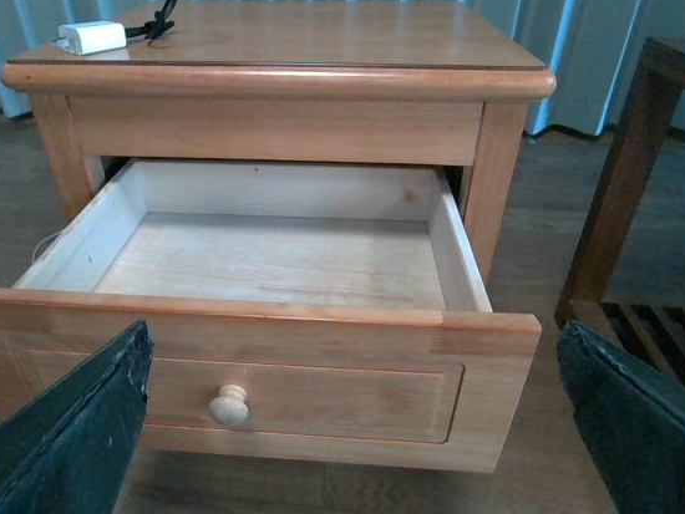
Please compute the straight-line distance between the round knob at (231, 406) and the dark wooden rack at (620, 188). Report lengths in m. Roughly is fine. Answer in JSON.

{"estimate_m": 0.65}

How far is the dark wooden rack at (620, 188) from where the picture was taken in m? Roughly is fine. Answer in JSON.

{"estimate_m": 0.70}

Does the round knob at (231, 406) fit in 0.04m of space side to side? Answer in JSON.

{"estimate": true}

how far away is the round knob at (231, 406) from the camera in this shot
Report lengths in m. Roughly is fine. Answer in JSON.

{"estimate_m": 0.31}

